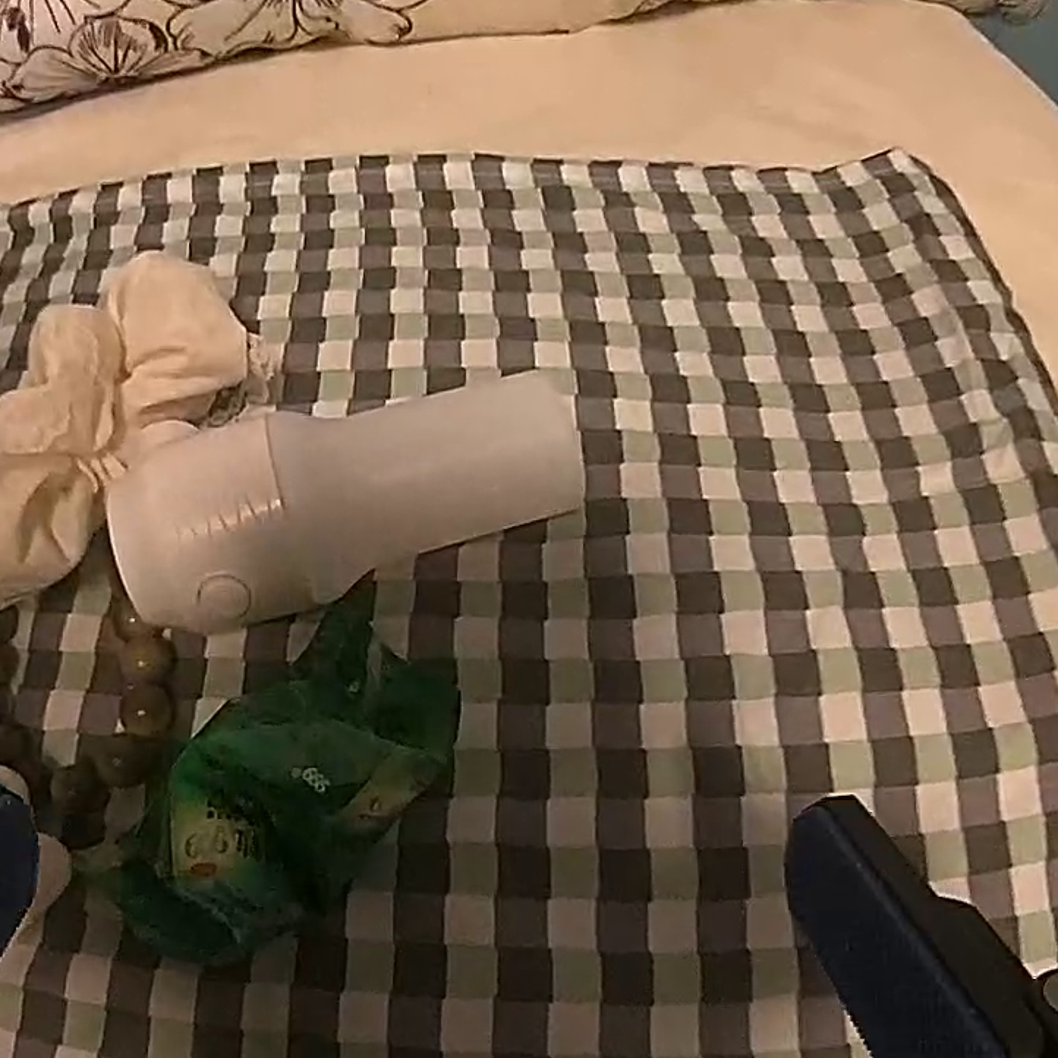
Question: For the green crinkled packet at pixel (282, 796) and the white scrunchie at pixel (30, 472), which is farther from the camera? Format: JSON
Answer: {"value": "white scrunchie"}

Question: What's the actual width across the green crinkled packet at pixel (282, 796) (m)? Format: JSON
Answer: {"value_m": 0.037}

Question: Between the white scrunchie at pixel (30, 472) and the green crinkled packet at pixel (282, 796), what's the distance (m)? Format: JSON
Answer: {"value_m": 0.085}

